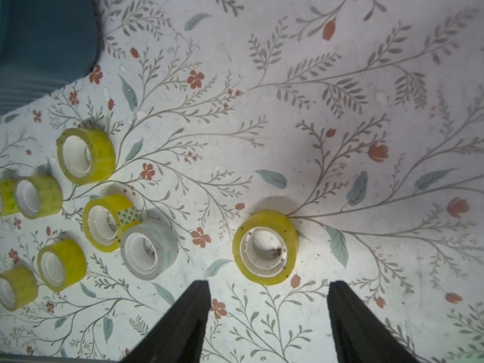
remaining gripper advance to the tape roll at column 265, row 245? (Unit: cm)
about 6.3 cm
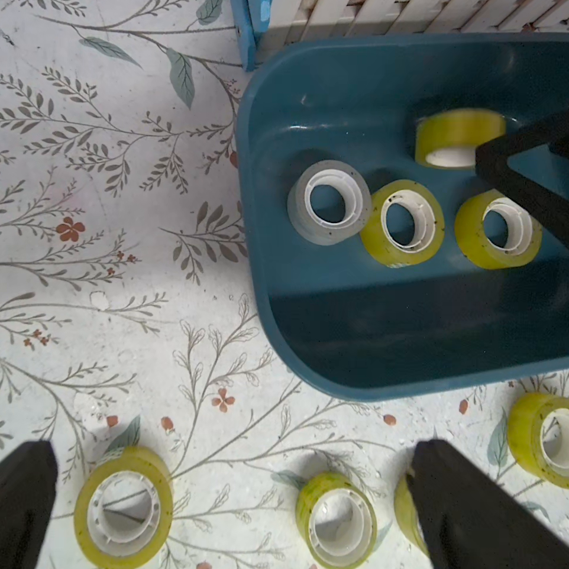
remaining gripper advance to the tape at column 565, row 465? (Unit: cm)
about 9.0 cm
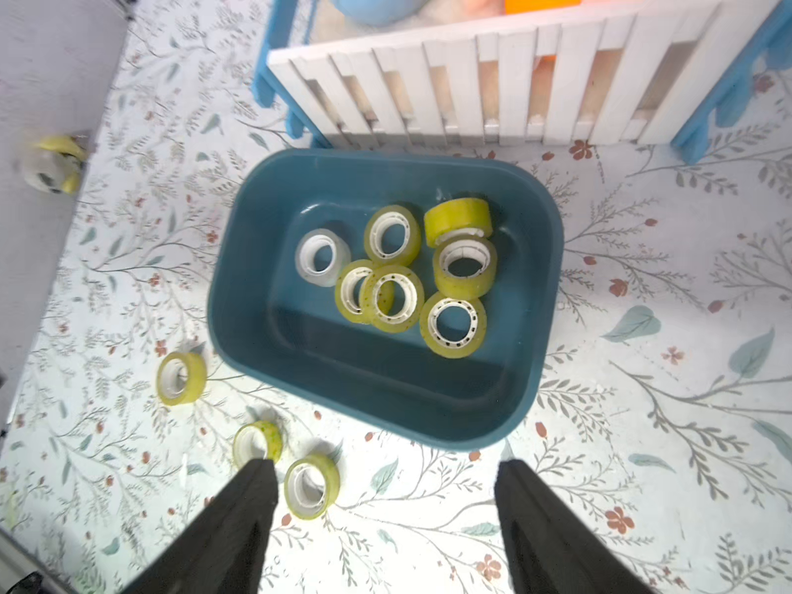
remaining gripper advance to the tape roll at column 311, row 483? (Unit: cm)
about 12.2 cm
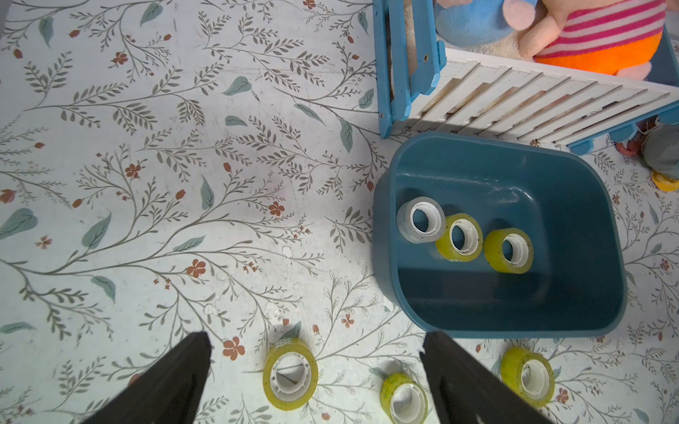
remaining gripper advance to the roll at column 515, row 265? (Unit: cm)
about 14.8 cm
